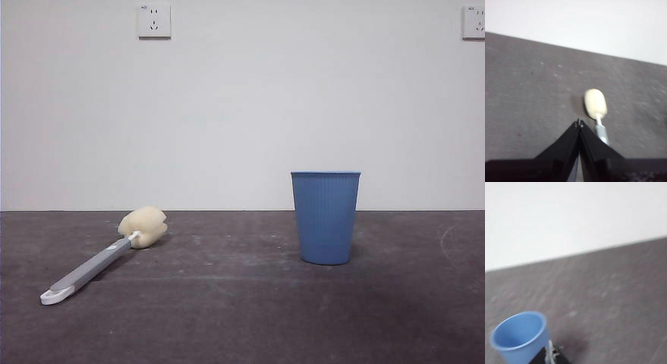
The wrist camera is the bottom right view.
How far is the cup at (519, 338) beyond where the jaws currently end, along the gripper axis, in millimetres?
233
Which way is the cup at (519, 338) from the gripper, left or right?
left
